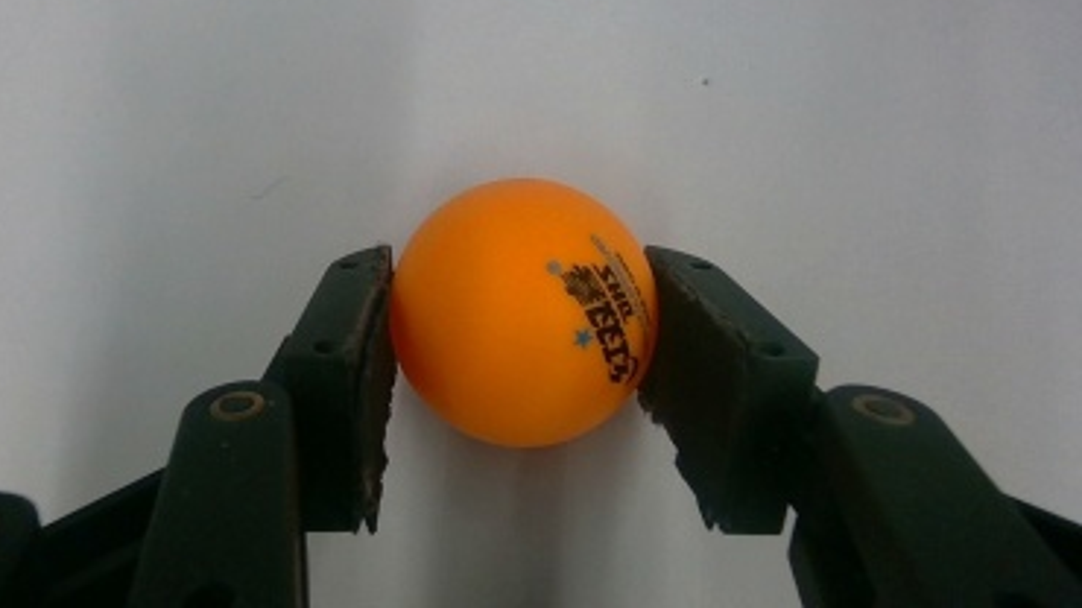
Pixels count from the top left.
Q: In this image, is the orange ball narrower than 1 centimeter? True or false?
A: False.
